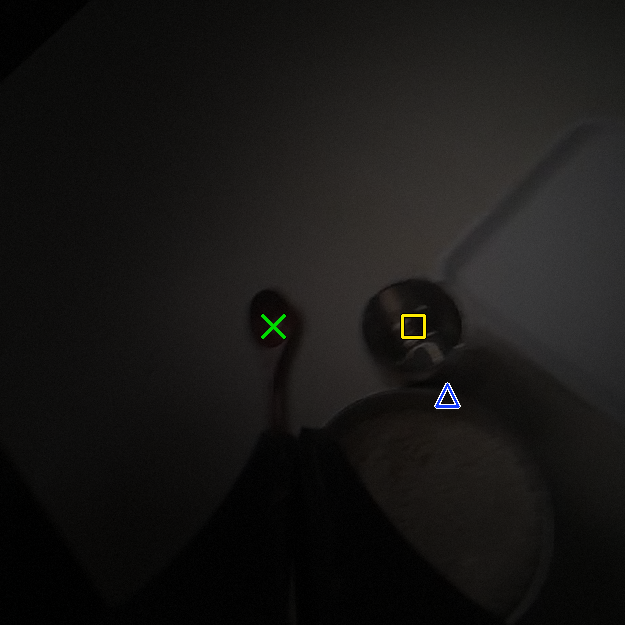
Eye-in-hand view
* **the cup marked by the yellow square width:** 6.0 cm
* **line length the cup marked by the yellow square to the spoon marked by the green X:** 13.7 cm
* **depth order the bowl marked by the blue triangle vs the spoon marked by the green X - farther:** the spoon
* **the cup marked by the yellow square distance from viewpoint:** 42.0 cm
